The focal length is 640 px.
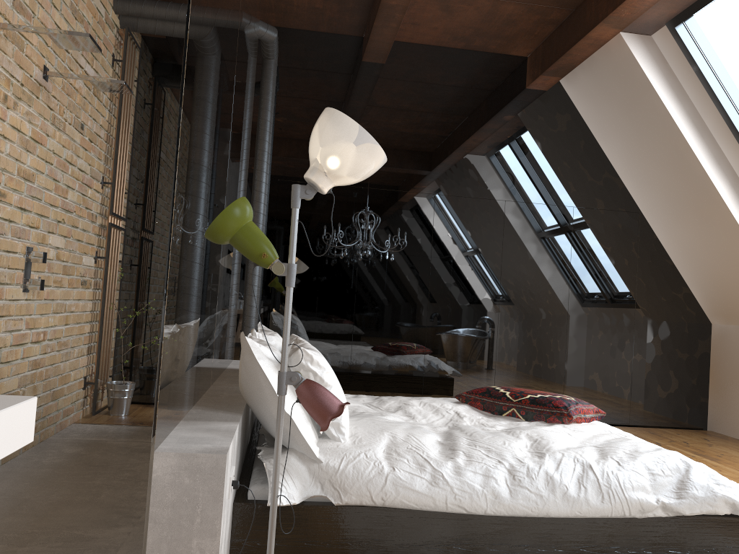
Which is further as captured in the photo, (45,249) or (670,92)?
(670,92)

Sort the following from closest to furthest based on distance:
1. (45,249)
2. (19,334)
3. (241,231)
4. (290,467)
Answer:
(241,231) < (290,467) < (19,334) < (45,249)

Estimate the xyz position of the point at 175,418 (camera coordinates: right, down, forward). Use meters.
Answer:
(-0.66, 0.48, 2.18)

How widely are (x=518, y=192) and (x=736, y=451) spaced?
277 cm

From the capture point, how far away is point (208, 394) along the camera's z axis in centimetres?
298

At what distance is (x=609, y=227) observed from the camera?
236 inches

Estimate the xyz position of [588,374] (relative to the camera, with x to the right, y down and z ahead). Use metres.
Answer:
(2.03, 0.91, 5.93)

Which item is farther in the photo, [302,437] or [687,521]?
[687,521]

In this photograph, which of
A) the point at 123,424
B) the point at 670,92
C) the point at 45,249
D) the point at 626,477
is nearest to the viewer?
the point at 626,477

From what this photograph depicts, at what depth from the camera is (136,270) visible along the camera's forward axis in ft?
17.8

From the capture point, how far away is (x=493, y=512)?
2.46 metres

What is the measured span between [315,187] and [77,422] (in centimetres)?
334

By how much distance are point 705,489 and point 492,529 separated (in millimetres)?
886

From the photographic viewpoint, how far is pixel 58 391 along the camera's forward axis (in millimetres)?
4095

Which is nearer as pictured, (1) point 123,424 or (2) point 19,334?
(2) point 19,334

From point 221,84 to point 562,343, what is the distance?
13.8ft

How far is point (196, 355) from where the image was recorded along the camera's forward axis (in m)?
2.61

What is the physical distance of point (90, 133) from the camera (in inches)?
171

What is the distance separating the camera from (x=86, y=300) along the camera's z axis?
4579 mm

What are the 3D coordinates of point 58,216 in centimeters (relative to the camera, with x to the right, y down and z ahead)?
(-188, -36, 387)

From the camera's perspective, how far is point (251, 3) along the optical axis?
395cm

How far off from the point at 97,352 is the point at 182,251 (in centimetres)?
303

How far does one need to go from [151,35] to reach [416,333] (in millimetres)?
3462
